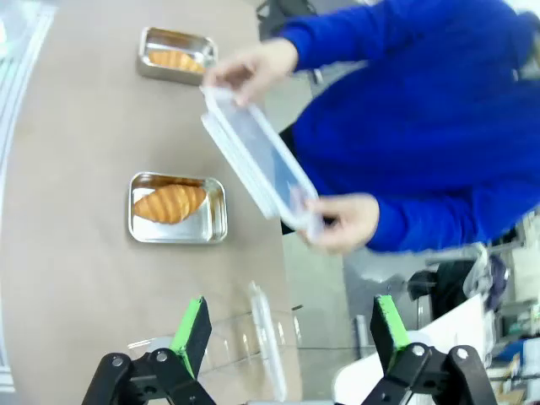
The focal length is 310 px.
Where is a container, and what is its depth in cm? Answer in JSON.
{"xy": [205, 227], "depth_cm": 61.3}
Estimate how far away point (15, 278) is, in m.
0.38
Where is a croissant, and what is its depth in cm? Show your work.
Location: (167, 206)
Endpoints: (170, 185), (170, 224)
Size in the image = 224 - 185 = 39 px
Physical size: about 7.3 cm
Depth = focal length * physical size / size in the image = 310 * 7.3 / 39 = 58.0 cm
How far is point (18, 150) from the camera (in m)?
0.43
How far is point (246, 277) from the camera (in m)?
0.63
